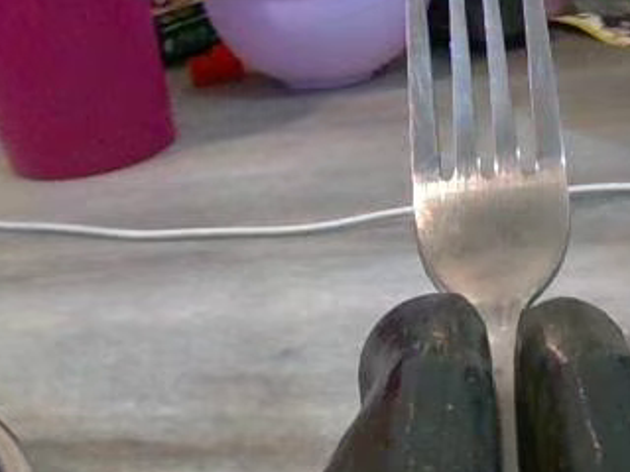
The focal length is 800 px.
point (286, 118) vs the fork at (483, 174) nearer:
the fork at (483, 174)
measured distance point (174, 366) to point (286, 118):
209 mm
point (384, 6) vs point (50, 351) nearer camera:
point (50, 351)
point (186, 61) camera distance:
545 mm
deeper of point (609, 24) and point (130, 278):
point (609, 24)
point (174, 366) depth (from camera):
225 mm
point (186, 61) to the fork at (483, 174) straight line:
448 mm
